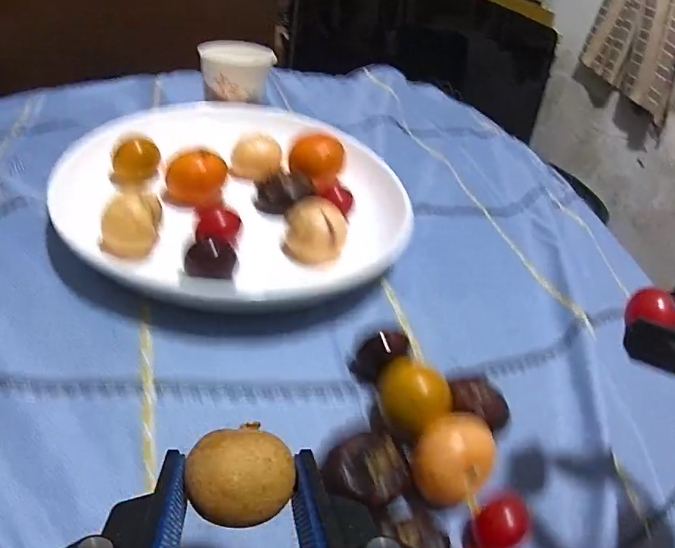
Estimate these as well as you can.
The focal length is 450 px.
Query: Out of the tan fruit at (239, 476) and the point at (165, 179), which one is the farther away? Return JSON.
Result: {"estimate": "point at (165, 179)"}
Query: Would you say the point at (571, 273) lies more than 72 centimeters from where the camera is? Return JSON.
Result: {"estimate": false}
Query: Is the point at (485, 205) less than 80 centimeters out from the lens? Return JSON.
Result: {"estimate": true}
Query: Determine whether the point at (359, 85) is located at a distance greater than 30 centimeters from the camera. Return JSON.
Result: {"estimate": true}
